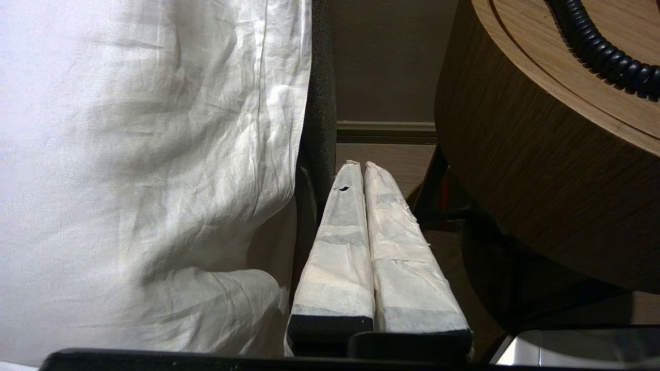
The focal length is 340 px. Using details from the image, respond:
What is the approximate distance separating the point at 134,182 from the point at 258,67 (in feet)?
0.443

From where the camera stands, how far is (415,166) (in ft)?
3.165

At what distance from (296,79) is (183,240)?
156 mm

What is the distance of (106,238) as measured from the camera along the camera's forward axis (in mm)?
148

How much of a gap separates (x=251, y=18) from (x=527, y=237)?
30.7cm

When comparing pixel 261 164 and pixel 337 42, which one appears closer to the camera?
pixel 261 164

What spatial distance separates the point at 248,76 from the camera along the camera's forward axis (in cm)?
24.6

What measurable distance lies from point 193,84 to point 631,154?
267 millimetres

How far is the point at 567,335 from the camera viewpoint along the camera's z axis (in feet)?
1.381

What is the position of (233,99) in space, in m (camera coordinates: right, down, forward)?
(-0.069, -0.062, 0.233)

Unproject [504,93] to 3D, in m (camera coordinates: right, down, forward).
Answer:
(0.130, -0.072, 0.255)

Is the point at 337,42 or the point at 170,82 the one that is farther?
the point at 337,42

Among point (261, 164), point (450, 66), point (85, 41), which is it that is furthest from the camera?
point (450, 66)

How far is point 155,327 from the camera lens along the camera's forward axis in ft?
0.520

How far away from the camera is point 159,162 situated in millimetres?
174

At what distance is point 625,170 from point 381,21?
52.2 cm

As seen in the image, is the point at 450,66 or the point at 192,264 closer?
the point at 192,264

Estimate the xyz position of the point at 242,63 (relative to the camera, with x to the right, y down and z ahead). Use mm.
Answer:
(-65, -91, 244)

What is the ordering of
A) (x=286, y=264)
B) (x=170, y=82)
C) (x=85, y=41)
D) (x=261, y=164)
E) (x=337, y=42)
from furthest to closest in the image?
(x=337, y=42)
(x=286, y=264)
(x=261, y=164)
(x=170, y=82)
(x=85, y=41)

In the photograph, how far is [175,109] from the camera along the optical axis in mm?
188

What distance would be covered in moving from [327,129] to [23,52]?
41.2 cm

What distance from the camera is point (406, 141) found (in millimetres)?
974

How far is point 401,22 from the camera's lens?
0.626m
